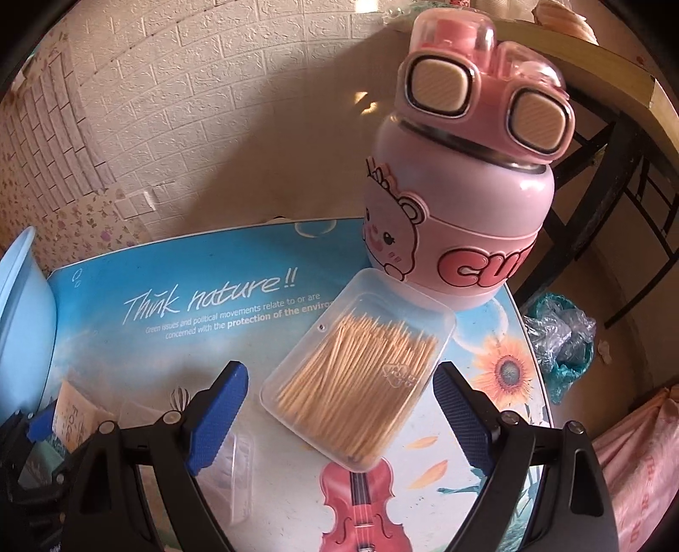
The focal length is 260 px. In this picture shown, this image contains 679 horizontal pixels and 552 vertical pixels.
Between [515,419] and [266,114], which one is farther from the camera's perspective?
[266,114]

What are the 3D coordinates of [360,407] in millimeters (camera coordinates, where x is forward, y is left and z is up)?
(123, -10, -59)

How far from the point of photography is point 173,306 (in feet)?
0.537

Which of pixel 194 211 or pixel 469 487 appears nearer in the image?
pixel 469 487

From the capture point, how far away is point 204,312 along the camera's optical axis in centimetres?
16.1

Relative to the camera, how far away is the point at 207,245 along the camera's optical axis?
0.199 meters

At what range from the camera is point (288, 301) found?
16.5cm

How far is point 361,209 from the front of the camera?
31.65 inches

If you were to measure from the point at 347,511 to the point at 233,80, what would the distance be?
2.441 feet

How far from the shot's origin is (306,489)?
100mm

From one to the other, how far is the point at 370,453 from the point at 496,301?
0.131 m

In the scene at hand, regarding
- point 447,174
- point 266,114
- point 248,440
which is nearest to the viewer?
point 447,174

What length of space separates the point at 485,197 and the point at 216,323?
16.5 cm

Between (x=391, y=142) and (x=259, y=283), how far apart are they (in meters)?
0.123

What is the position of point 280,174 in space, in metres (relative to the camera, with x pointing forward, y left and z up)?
(0.679, 0.174, 0.337)

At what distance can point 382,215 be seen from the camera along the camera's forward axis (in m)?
0.121

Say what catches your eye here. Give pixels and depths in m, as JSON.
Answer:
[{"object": "pink cartoon bottle", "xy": [458, 204], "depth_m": 0.091}, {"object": "green plastic bag", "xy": [560, 340], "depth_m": 0.408}]

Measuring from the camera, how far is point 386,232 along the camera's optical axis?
12.5 centimetres
